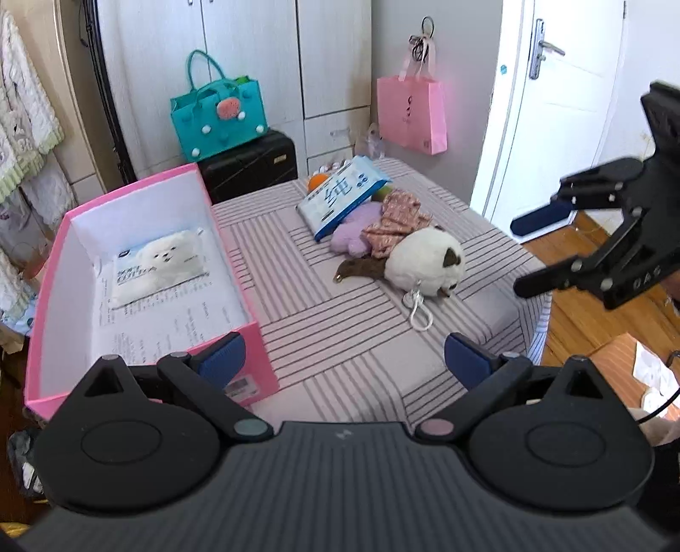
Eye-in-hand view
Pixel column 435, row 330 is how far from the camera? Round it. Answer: about 0.31 meters
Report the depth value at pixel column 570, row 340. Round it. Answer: about 0.98 meters
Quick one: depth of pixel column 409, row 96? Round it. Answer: about 1.01 meters
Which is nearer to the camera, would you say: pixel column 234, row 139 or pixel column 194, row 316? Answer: pixel column 194, row 316
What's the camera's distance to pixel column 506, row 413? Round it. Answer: about 0.06 meters
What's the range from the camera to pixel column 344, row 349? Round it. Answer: about 0.30 meters
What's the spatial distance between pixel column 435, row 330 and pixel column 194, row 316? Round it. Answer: about 0.26 meters
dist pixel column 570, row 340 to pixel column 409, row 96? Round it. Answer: about 1.11 meters
